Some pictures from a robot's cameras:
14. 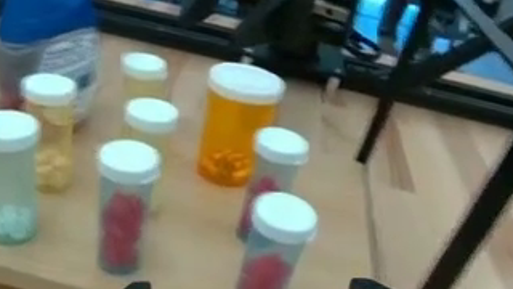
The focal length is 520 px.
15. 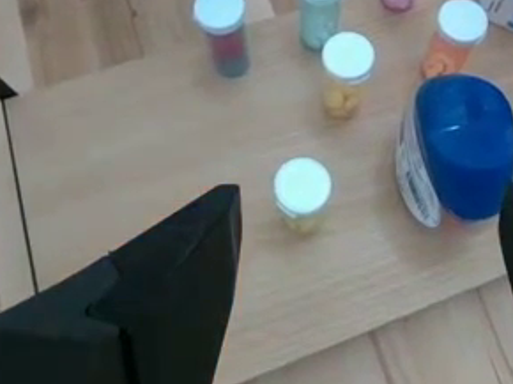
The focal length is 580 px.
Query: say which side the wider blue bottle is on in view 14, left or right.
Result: left
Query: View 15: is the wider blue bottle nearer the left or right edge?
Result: right
